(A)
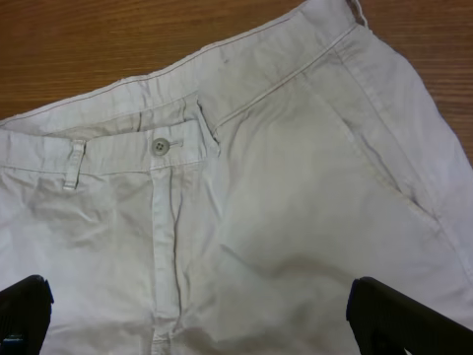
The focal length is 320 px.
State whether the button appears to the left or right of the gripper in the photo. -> left
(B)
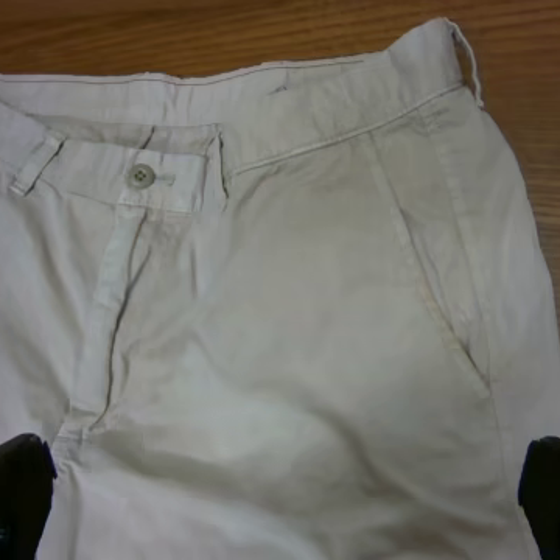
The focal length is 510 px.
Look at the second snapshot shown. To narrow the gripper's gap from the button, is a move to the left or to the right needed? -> left
